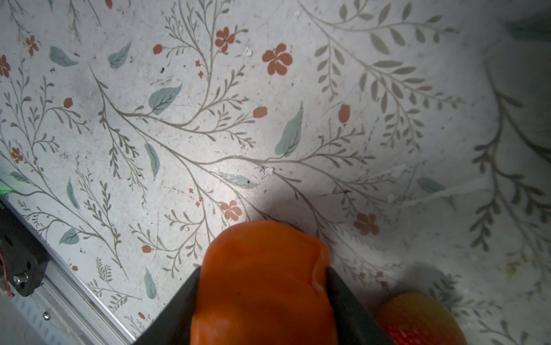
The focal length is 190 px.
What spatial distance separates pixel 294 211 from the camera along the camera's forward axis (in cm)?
12.6

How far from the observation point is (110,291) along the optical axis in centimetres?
19.1

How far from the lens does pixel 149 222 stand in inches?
6.34

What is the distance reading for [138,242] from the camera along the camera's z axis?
169 mm

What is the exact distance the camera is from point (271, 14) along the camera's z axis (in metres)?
0.109

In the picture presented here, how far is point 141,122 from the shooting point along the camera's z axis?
5.75 inches

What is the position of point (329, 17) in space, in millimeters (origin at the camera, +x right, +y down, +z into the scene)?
(33, -74, 102)

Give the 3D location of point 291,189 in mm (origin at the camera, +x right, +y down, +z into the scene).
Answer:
(16, 13, 124)

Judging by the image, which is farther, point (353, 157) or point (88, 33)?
point (88, 33)

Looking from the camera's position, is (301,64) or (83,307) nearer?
(301,64)

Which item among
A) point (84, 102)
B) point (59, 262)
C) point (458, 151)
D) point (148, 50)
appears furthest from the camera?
point (59, 262)

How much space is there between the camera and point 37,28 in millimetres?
157

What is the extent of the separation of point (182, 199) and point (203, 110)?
6.5cm

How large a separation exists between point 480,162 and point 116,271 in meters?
0.280

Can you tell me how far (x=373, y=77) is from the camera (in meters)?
0.101

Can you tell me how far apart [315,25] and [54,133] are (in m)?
0.232

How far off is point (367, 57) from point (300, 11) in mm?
43
